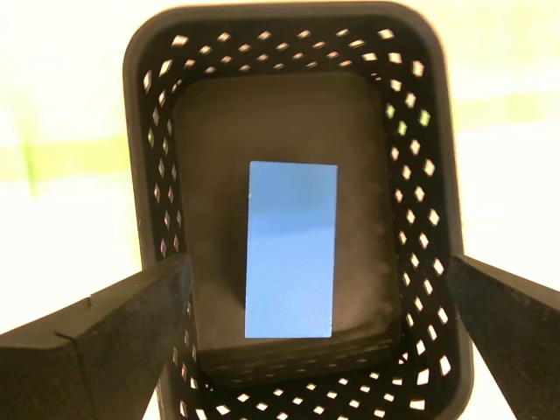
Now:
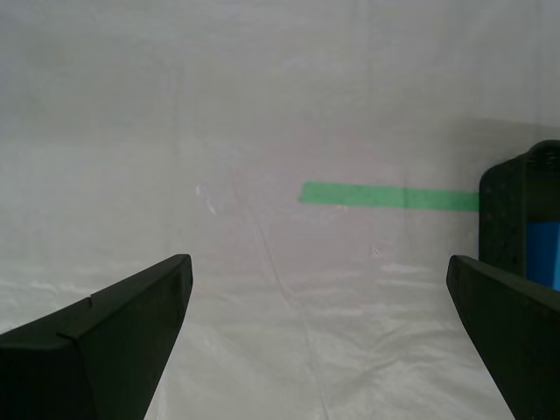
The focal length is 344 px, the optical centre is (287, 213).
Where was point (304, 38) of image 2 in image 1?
out of view
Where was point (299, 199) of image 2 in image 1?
out of view
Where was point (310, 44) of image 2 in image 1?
out of view
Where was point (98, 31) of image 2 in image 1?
out of view
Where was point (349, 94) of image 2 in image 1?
out of view
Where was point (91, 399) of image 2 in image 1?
on the gripper
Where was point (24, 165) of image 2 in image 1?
out of view
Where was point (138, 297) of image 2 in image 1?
on the gripper
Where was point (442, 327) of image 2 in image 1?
hidden
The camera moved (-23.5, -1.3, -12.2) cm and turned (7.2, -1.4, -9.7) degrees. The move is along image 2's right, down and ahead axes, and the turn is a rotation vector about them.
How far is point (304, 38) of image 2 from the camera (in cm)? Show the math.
In image 1: out of view, so can't triangulate
Depth ≈ 31.3 cm
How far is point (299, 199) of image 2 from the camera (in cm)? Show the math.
In image 1: out of view, so can't triangulate
Depth ≈ 30.0 cm
